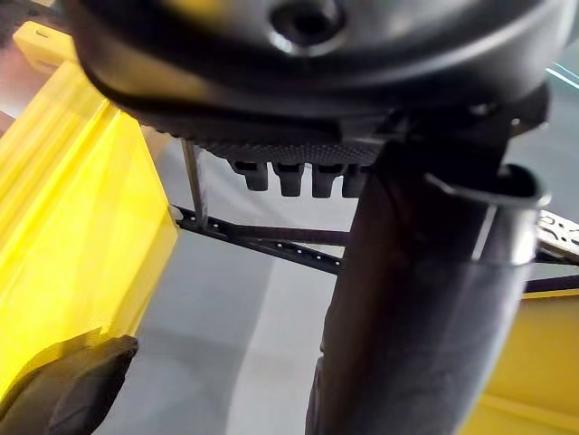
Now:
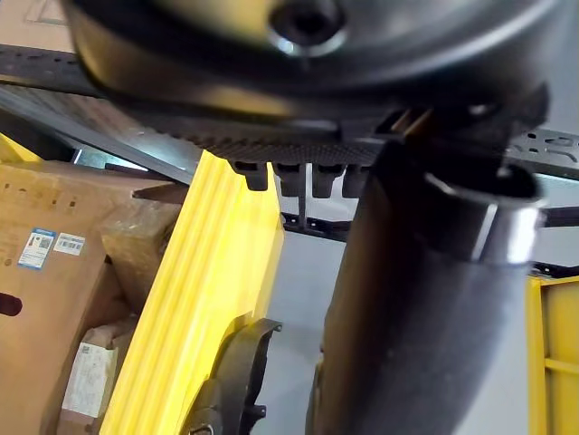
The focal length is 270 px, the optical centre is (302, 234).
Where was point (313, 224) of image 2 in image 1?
[215, 225]
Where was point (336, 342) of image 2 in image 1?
on the gripper
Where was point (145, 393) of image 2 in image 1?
out of view
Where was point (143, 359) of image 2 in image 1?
out of view
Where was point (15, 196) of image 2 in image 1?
out of view
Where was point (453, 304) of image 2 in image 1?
on the gripper
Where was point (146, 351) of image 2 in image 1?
out of view
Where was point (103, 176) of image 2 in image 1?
out of view
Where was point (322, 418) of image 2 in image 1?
on the gripper
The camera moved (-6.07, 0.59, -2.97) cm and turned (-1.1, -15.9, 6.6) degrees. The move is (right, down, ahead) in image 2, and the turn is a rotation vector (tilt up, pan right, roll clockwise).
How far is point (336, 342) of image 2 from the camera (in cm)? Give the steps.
Same point in image 1: it moves with the camera, so can't triangulate
Depth by eye ≈ 6.8 cm
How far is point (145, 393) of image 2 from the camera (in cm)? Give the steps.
Same point in image 1: out of view, so can't triangulate
Depth by eye ≈ 22.8 cm
